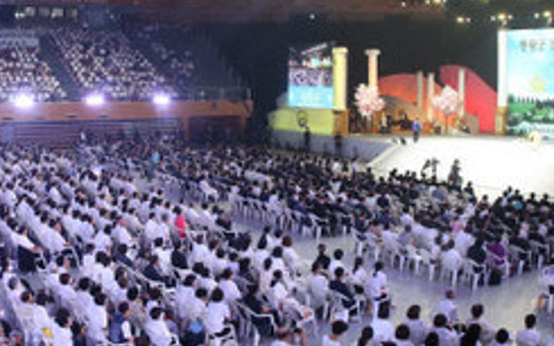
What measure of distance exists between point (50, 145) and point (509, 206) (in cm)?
2184

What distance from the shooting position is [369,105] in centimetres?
3285

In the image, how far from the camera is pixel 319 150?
32875mm

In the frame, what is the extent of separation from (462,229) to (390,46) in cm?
2136

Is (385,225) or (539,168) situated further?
(539,168)

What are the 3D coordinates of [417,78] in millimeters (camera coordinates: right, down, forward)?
(6361, -4435, 34990)

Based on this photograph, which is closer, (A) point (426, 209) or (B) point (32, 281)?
(B) point (32, 281)

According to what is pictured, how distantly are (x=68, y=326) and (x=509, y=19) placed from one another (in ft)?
87.0

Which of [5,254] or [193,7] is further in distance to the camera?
[193,7]

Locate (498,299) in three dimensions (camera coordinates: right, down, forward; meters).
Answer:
(3.78, 2.15, 13.65)

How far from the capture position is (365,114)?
3318cm

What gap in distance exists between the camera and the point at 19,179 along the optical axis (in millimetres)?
20684

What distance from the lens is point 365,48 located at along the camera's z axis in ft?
115

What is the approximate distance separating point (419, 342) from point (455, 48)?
1060 inches

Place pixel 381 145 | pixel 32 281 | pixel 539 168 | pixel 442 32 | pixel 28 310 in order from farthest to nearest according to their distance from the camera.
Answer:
pixel 442 32, pixel 381 145, pixel 539 168, pixel 32 281, pixel 28 310

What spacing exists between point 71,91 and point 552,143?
20364 mm

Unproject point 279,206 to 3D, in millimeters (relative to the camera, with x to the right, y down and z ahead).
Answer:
(15, 803, 18599)

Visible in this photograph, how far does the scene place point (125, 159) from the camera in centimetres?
2710

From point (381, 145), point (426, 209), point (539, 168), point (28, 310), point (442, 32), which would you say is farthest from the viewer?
point (442, 32)

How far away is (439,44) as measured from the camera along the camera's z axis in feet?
116

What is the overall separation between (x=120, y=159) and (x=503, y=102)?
15.5m

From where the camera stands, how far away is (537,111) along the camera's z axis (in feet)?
97.8

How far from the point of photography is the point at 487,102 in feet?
109
